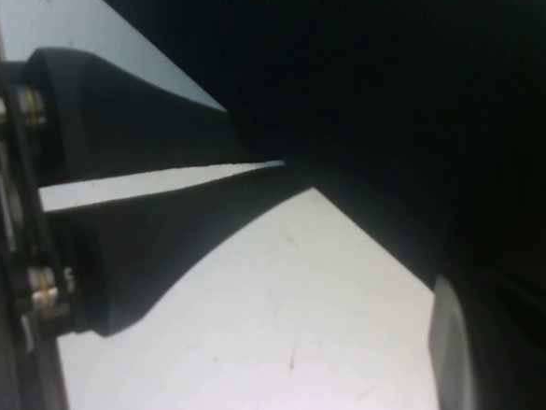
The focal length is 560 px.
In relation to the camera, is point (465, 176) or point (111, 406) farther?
point (111, 406)

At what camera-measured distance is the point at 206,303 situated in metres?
0.195

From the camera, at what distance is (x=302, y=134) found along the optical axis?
6.58 inches

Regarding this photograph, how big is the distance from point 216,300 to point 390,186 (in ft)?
0.240

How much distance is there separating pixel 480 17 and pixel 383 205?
0.054m

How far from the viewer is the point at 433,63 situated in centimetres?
15.0

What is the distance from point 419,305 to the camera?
0.166 m

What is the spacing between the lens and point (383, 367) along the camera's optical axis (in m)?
0.175

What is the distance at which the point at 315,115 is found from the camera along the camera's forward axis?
165 millimetres

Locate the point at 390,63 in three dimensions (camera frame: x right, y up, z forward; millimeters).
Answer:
(32, 38, 154)

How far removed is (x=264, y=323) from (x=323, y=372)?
0.025 meters

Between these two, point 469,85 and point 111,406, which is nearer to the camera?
point 469,85

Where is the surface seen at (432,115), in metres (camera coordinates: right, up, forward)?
(0.043, 0.024, 0.152)

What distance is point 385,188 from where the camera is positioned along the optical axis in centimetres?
16.1

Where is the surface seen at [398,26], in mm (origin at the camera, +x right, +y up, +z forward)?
(33, 47, 151)

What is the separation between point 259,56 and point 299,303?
0.257 feet

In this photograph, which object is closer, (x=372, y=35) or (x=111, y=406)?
(x=372, y=35)

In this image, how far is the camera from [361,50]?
0.513ft

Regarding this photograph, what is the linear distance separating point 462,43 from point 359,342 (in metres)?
0.092

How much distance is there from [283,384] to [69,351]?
9.2 centimetres

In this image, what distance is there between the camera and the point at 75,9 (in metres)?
0.188
